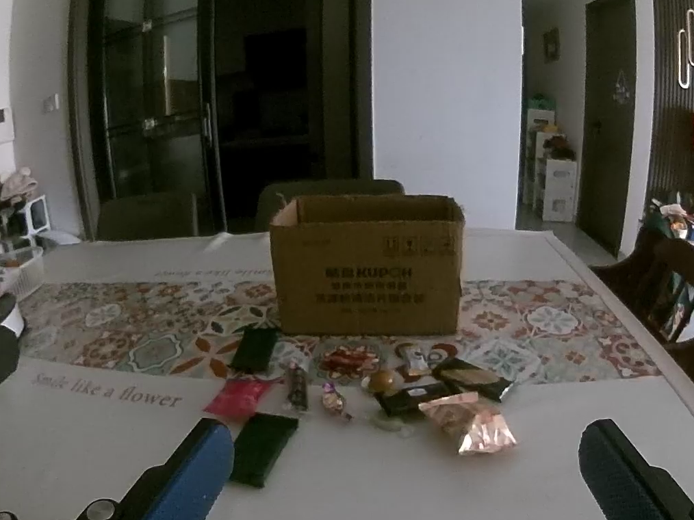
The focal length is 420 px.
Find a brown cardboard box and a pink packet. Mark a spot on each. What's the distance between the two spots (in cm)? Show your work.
Brown cardboard box: at (360, 264), depth ≈ 48.9 cm
Pink packet: at (238, 399), depth ≈ 38.3 cm
Gap across the image ≈ 17.8 cm
Depth gap = 48.9 - 38.3 = 10.6 cm
Total distance = √(gap across the image² + depth gap²) = √(17.8² + 10.6²) = 20.7 cm
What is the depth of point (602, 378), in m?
0.442
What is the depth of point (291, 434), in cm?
36.3
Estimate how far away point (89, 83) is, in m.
1.468
